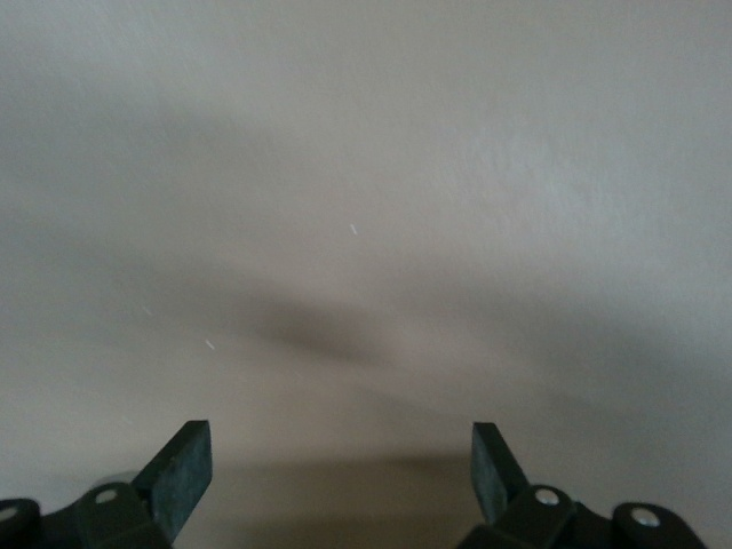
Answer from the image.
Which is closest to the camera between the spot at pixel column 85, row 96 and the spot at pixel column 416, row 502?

the spot at pixel column 85, row 96

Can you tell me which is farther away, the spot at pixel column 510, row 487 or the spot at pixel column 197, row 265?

the spot at pixel column 197, row 265

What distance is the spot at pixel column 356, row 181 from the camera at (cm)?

21.0 cm

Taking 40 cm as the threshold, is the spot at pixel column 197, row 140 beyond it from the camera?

no

